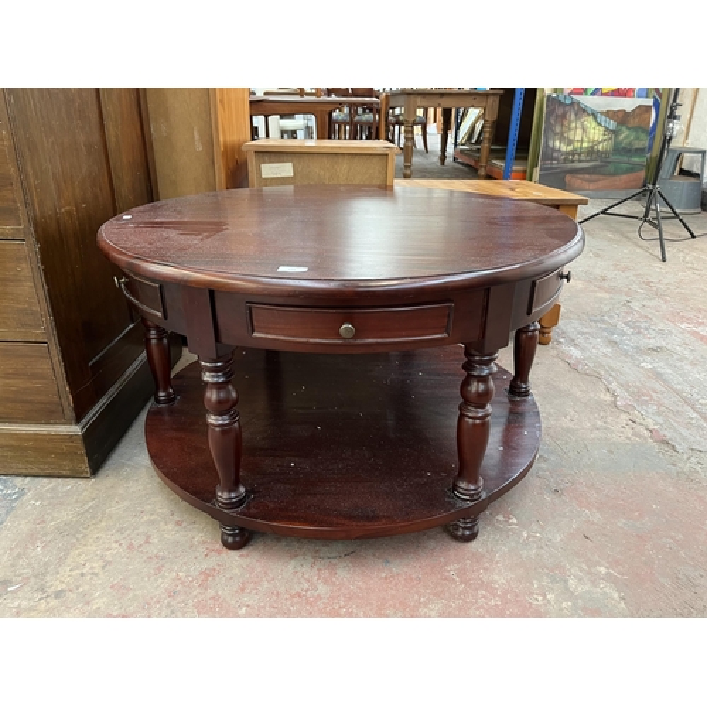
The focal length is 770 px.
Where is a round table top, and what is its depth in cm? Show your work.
Pixel: (340, 236)
Edges: (98, 241), (581, 236)
Apparent span = √((581 − 98)² + (241 − 236)²) = 483 px
Real span ≈ 90.3 cm
Distance = focal length × real span / apparent span = 770 × 90.3 / 483 = 144.0 cm
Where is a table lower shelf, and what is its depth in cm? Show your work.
Pixel: (341, 443)
Edges: (149, 446), (539, 440)
Apparent span = √((539 − 149)² + (446 − 440)²) = 390 px
Real span ≈ 85.1 cm
Distance = focal length × real span / apparent span = 770 × 85.1 / 390 = 168.0 cm
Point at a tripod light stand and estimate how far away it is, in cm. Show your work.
Pixel: (653, 187)
Edges: (639, 234), (679, 89)
Apparent span = √((679 − 639)² + (234 − 89)²) = 150 px
Real span ≈ 77.3 cm
Distance = focal length × real span / apparent span = 770 × 77.3 / 150 = 396.8 cm
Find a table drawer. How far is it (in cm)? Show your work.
Pixel: (351, 324)
Edges: (250, 324), (451, 323)
Apparent span = √((451 − 250)² + (324 − 323)²) = 201 px
Real span ≈ 33.5 cm
Distance = focal length × real span / apparent span = 770 × 33.5 / 201 = 128.3 cm
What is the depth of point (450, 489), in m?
1.523
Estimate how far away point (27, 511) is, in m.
1.631
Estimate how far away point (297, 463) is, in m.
1.603
